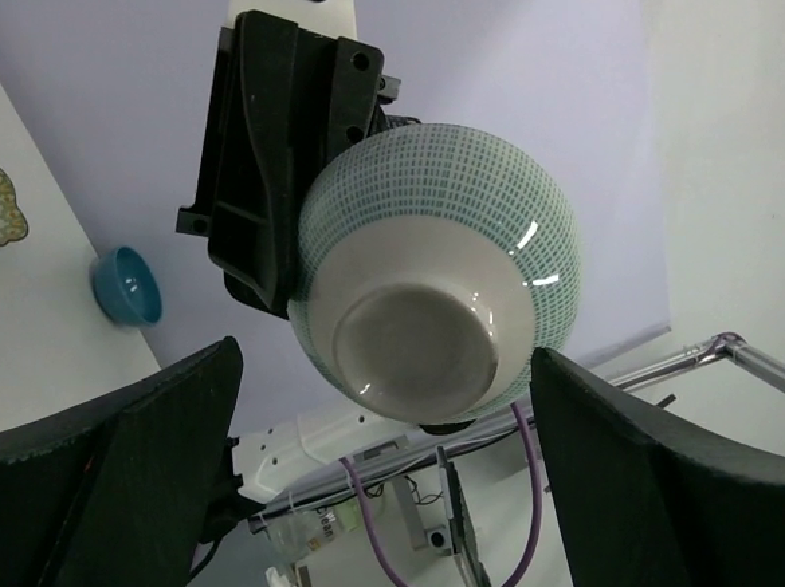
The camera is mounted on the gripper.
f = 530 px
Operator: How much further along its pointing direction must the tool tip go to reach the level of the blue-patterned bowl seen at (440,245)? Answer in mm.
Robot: 23 millimeters
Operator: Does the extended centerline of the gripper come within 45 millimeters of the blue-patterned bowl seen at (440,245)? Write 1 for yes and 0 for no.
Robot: 1
